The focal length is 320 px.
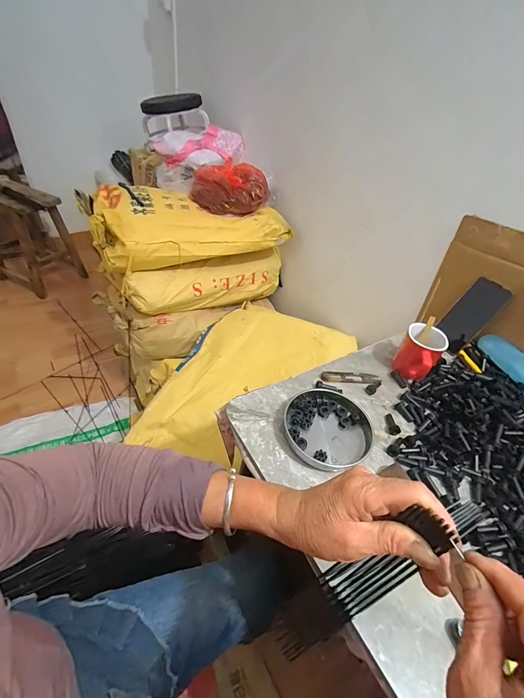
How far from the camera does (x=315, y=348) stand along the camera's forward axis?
1.073m

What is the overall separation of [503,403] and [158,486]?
1.993 feet

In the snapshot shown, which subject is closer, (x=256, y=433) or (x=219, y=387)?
(x=256, y=433)

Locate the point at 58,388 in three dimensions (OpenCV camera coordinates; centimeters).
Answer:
(-100.3, 19.4, 157.9)

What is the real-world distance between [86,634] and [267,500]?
0.356 meters

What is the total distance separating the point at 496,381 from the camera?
2.041 ft

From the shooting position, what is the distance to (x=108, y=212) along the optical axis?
1.047 m

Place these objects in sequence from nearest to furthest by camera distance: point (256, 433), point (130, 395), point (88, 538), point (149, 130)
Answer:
point (256, 433), point (88, 538), point (130, 395), point (149, 130)

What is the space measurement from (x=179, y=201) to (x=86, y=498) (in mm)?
1067

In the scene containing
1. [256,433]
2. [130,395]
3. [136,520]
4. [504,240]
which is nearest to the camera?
[136,520]

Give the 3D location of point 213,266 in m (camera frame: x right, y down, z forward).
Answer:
(-0.181, -0.306, 1.194)

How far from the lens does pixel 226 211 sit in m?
1.124

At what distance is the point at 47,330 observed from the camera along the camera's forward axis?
191.9 cm

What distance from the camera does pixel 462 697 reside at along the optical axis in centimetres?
16.4

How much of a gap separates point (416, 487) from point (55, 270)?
2784 millimetres

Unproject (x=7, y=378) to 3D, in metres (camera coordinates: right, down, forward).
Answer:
(-1.324, 0.155, 1.666)

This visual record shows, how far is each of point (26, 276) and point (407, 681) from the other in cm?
270.6

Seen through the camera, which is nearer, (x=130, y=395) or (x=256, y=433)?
(x=256, y=433)

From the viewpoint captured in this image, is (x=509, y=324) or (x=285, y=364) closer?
(x=509, y=324)

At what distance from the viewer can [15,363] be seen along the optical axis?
1.761m

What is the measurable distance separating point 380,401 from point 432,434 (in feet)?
0.329

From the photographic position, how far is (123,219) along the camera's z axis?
39.77 inches

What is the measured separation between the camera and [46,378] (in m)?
1.608
